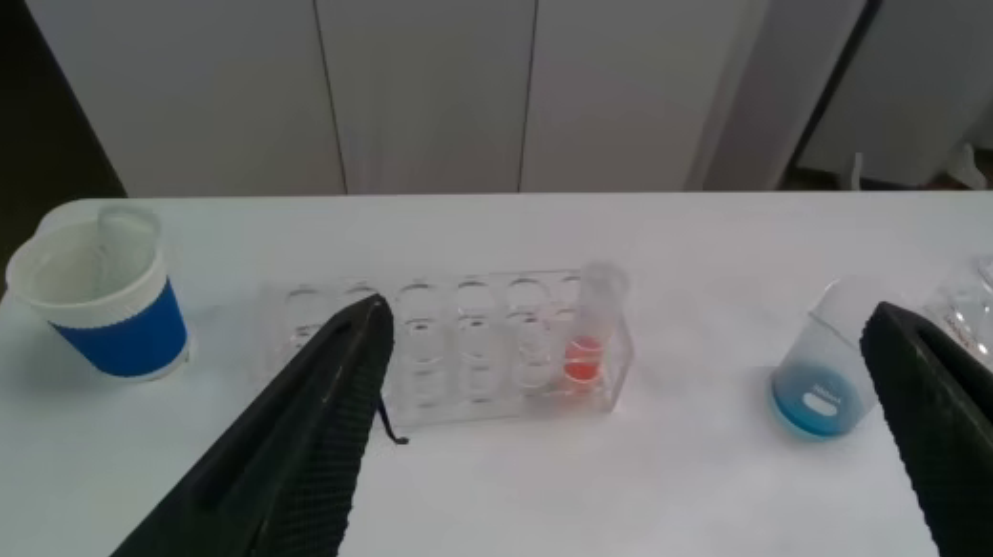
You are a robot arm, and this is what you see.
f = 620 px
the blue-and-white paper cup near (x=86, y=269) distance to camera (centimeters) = 37.2
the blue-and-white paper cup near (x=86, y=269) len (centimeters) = 9.9
